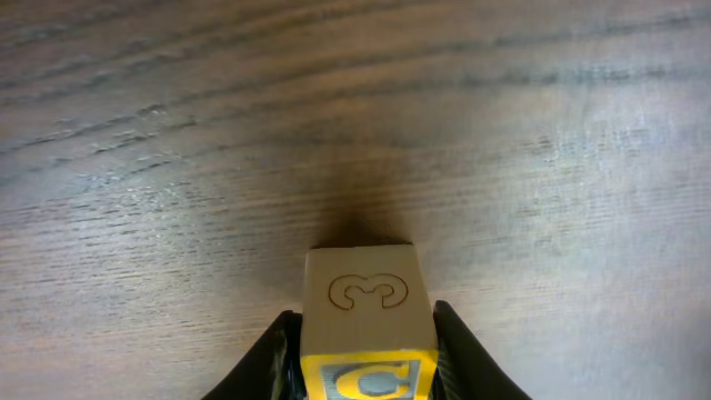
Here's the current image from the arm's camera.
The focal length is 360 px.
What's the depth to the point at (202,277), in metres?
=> 0.102
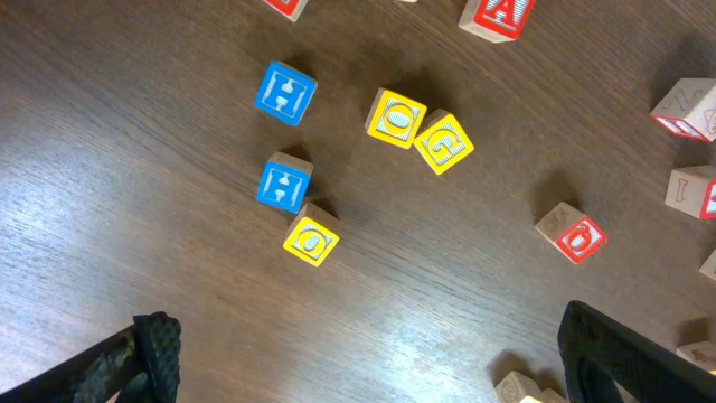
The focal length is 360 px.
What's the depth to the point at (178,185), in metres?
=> 0.274
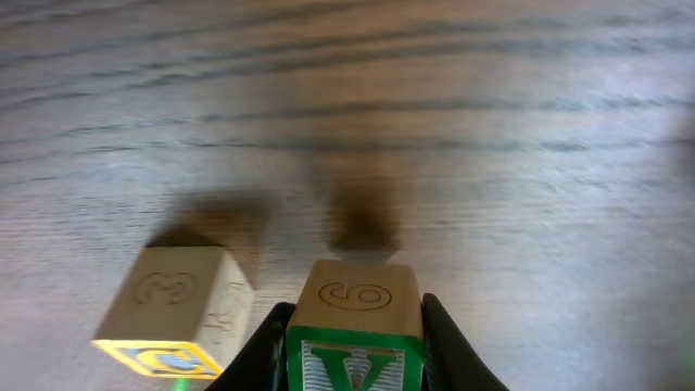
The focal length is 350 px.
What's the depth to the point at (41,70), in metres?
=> 0.067
